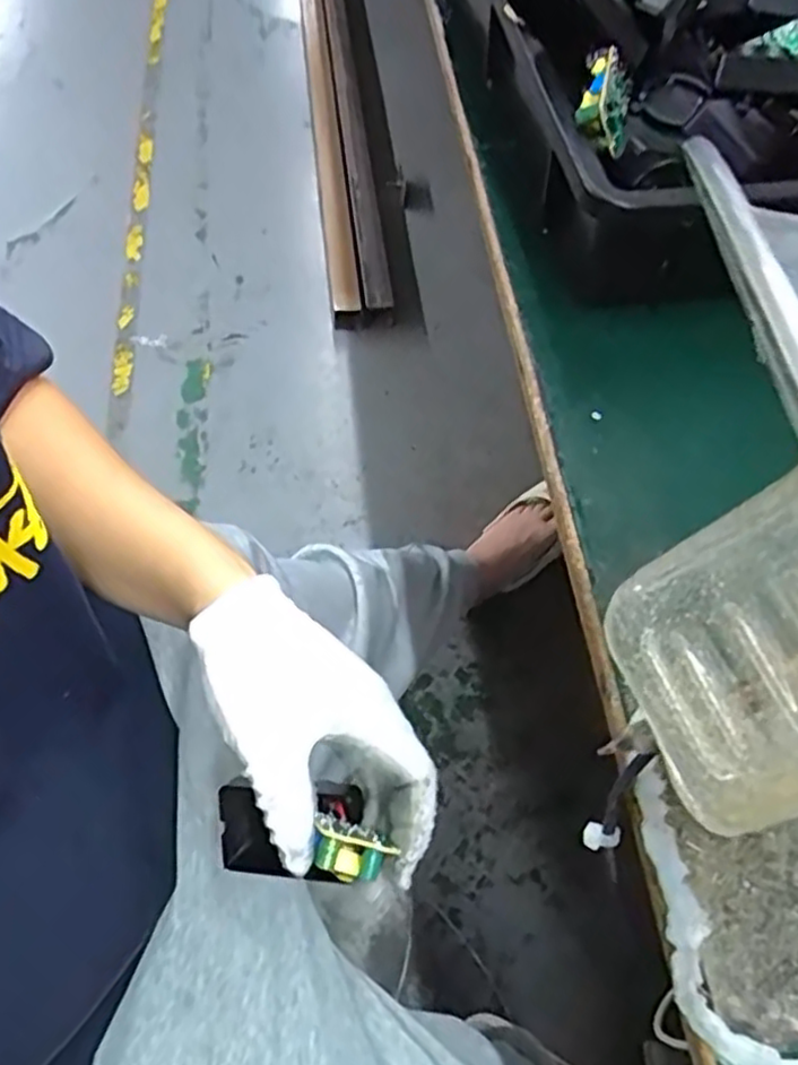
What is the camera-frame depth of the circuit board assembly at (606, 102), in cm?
40.4
